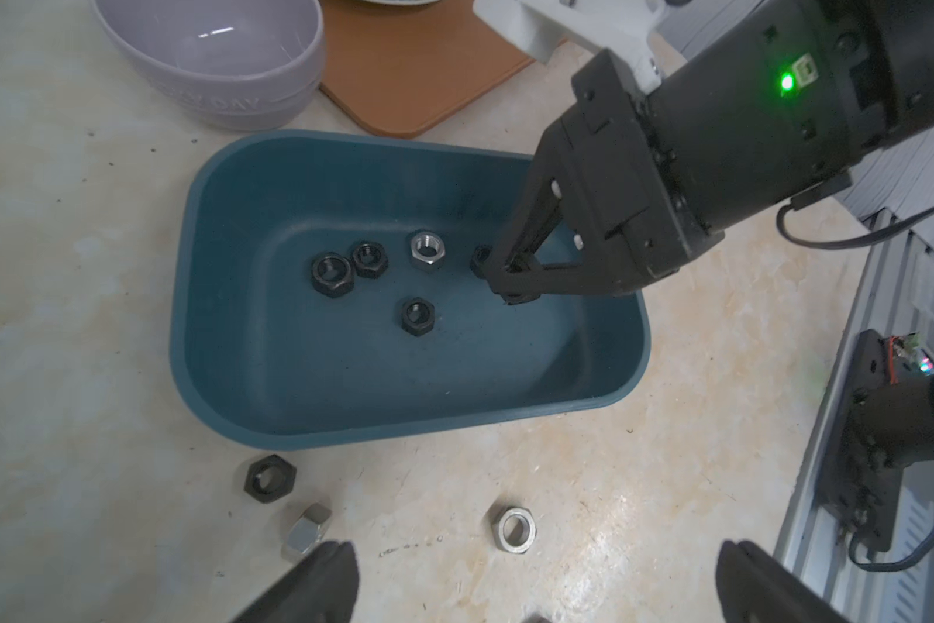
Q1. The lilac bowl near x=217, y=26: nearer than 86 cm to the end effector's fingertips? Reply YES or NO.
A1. YES

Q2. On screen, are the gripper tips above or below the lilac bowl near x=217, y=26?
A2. below

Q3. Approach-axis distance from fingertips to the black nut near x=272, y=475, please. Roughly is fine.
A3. approximately 9 cm

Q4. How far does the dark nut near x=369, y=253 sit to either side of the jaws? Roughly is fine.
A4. left 10 cm

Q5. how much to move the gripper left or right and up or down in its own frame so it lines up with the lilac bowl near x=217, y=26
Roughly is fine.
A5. left 21 cm / up 14 cm

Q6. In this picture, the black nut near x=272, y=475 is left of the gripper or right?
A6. left

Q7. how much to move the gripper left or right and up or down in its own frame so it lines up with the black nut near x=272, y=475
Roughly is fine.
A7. left 14 cm / down 7 cm

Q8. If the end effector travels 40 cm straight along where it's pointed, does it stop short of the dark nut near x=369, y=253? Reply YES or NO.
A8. NO

